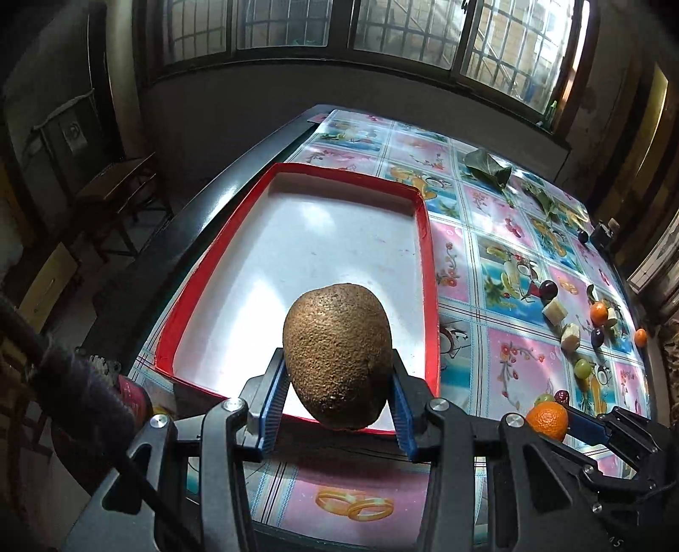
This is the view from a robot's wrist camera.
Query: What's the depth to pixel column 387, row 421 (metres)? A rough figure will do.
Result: 0.18 metres
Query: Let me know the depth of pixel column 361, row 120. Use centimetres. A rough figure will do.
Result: 53 centimetres
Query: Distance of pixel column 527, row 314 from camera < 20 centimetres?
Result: Nope
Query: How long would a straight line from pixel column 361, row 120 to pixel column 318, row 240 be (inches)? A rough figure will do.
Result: 17 inches
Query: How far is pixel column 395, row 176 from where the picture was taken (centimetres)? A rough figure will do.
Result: 40 centimetres
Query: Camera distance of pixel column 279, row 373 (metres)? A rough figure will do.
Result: 0.10 metres
